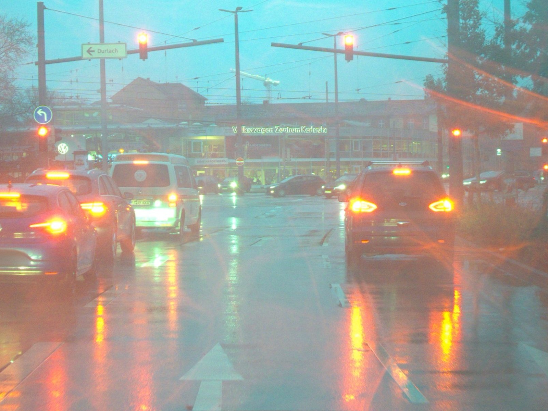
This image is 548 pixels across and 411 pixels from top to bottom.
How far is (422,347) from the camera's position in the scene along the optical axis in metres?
19.3

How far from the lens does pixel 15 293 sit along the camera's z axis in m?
14.2

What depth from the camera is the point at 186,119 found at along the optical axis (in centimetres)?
3936

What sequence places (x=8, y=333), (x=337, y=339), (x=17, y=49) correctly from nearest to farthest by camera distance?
(x=8, y=333) < (x=337, y=339) < (x=17, y=49)

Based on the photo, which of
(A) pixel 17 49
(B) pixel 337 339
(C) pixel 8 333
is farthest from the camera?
(A) pixel 17 49

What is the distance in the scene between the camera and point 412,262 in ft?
63.5

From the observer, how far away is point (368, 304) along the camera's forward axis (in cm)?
1949

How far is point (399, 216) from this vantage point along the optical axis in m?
19.2

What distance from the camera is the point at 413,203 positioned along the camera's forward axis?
19.4 meters

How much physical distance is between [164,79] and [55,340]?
25.7 meters

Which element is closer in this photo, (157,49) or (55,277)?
(55,277)

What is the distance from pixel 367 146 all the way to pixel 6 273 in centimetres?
726

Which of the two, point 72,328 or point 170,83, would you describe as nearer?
point 72,328

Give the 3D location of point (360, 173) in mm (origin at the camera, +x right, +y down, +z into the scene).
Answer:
(1429, -528, 19460)

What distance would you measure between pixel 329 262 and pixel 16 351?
669cm

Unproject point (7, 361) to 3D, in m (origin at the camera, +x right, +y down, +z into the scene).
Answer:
(-3.22, 1.87, 14.15)

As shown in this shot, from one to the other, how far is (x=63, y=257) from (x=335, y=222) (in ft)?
20.5

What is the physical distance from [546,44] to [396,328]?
6287 mm

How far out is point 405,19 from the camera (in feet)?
49.0

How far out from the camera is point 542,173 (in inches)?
578

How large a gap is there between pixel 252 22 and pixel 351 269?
69.6 ft

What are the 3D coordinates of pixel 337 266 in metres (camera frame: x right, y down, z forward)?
(1.05, 1.00, 19.49)

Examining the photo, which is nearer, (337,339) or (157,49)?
(337,339)
